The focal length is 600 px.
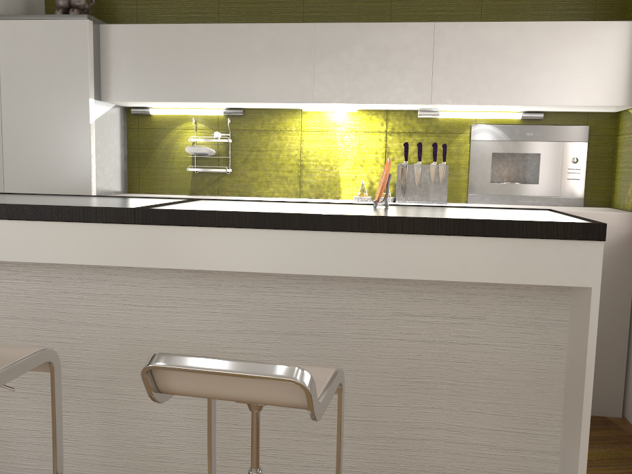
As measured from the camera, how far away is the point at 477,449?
2126 mm

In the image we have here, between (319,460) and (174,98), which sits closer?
(319,460)

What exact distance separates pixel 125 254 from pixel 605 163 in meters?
2.79

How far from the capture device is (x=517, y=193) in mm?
3553

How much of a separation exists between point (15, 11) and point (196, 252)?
2.49 metres

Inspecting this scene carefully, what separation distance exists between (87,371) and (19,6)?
2.43 m

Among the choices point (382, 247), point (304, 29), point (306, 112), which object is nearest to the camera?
point (382, 247)

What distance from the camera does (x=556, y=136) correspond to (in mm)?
3485

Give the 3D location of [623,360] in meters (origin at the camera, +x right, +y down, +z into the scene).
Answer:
(1.61, 0.65, 3.14)

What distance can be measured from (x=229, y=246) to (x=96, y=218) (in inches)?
17.9

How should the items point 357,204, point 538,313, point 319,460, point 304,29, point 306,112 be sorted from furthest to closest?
point 306,112 > point 304,29 > point 357,204 > point 319,460 > point 538,313

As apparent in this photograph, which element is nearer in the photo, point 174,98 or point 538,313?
point 538,313

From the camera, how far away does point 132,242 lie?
199 cm

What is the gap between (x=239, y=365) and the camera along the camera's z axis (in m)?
1.31

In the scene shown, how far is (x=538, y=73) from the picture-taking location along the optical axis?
3.16m

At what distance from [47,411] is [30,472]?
0.27 metres

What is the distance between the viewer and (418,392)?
6.99ft

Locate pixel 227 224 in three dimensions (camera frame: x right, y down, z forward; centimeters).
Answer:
(-28, -4, 194)

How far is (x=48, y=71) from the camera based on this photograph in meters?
3.37

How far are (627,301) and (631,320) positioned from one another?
0.38 feet

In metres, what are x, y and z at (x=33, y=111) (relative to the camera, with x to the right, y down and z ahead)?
(-1.59, -0.71, 3.41)

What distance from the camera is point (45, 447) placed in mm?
2349

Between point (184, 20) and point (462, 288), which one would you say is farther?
point (184, 20)
